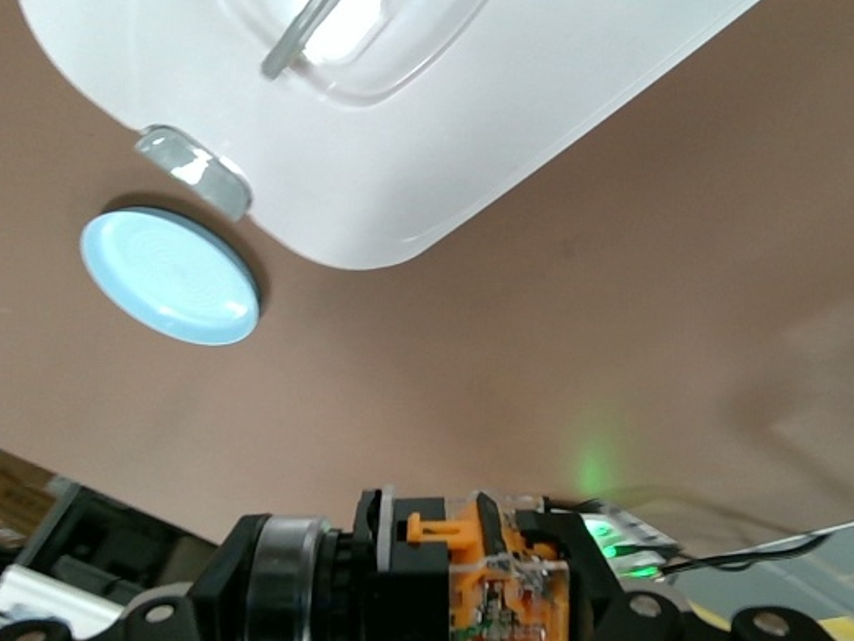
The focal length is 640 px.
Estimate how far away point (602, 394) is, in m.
0.660
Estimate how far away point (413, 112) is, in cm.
29.5
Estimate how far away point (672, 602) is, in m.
0.113
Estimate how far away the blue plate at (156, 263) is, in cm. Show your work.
Actual size ~ 18.7 cm
Opposite edges: (88, 226), (256, 322)
Apparent size = sqrt((256 - 88)**2 + (322 - 226)**2) = 193 px
Depth = focal length * actual size / apparent size = 640 * 18.7 / 193 = 62.0 cm
